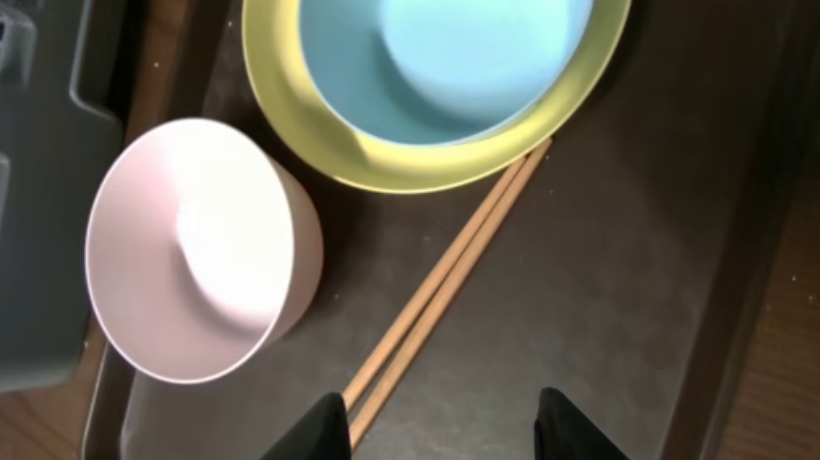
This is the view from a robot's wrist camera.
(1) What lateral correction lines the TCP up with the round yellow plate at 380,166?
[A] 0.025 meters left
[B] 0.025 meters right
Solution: [A] 0.025 meters left
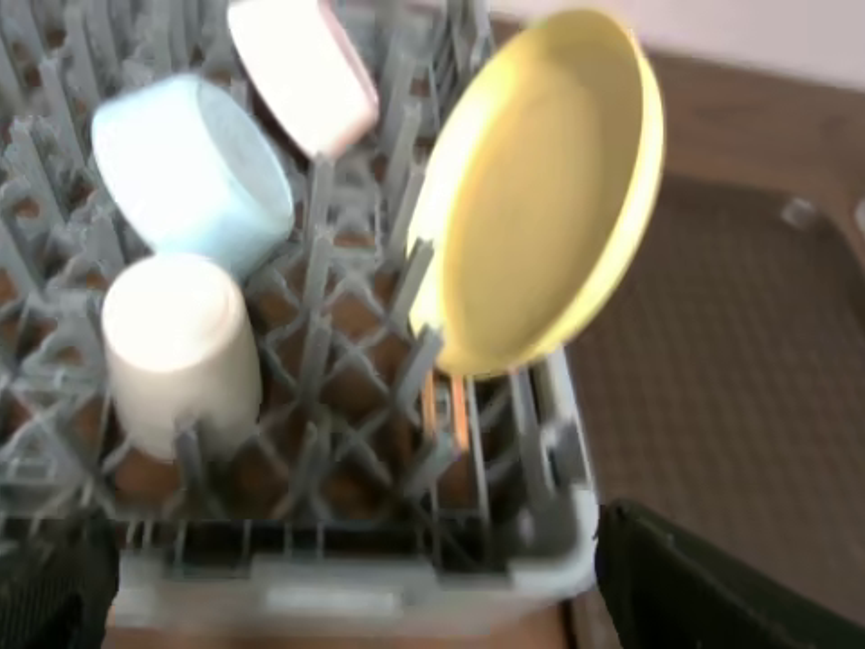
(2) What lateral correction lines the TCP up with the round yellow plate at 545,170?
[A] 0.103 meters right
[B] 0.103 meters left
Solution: [A] 0.103 meters right
